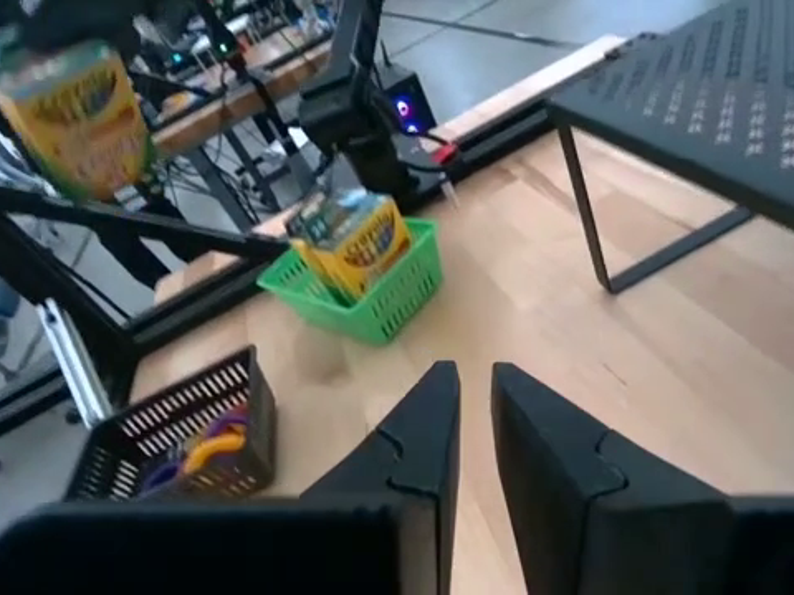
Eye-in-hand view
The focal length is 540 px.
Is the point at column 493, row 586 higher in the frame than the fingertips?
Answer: no
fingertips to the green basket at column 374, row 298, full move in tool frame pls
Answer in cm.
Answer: 5.3 centimeters left, then 9.4 centimeters down, then 29.4 centimeters forward
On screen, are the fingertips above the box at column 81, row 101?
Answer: no
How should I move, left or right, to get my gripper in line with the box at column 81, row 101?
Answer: left
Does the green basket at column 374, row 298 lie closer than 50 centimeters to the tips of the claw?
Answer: yes
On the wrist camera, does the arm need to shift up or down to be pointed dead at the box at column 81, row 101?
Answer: up
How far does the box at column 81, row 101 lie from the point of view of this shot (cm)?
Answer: about 34.5 centimeters
